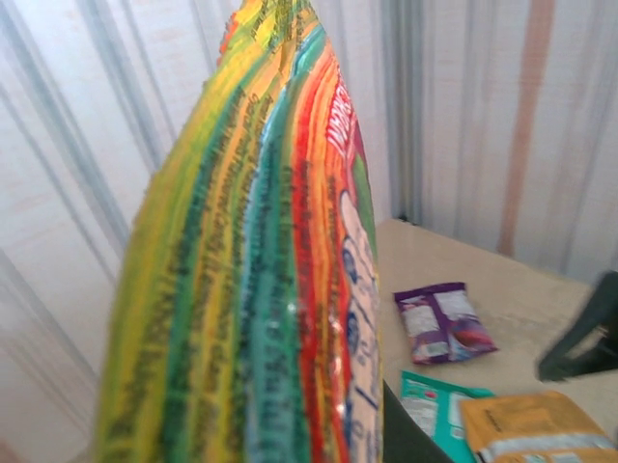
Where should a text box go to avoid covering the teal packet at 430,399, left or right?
left

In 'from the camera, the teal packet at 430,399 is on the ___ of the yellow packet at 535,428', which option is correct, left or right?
left

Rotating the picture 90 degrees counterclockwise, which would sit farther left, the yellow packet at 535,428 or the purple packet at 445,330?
the purple packet

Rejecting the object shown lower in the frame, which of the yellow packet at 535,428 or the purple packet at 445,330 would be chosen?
the purple packet

